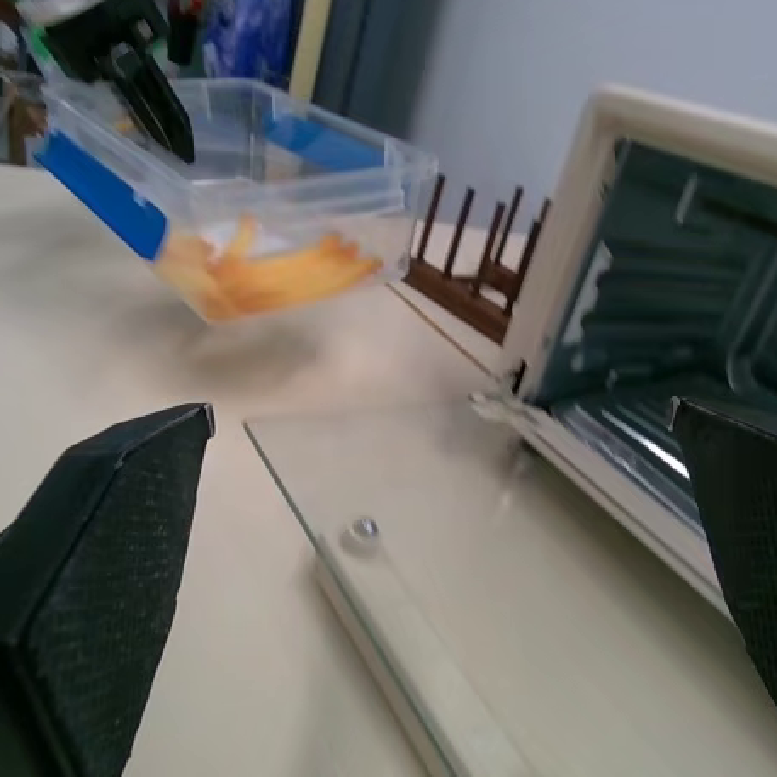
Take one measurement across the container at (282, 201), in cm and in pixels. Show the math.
Physical size ≈ 16.7 cm
Edges: (84, 201), (419, 201)
Size in the image = 419 - 84 = 335 px
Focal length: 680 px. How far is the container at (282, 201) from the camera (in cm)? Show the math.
Depth = focal length · physical size / size in the image = 680 · 16.7 / 335 = 33.9 cm
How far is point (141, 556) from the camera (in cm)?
7.6
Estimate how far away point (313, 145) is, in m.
0.42
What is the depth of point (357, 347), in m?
0.43
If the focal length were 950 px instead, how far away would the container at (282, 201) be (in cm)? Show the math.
Depth = focal length · physical size / size in the image = 950 · 16.7 / 335 = 47.4 cm
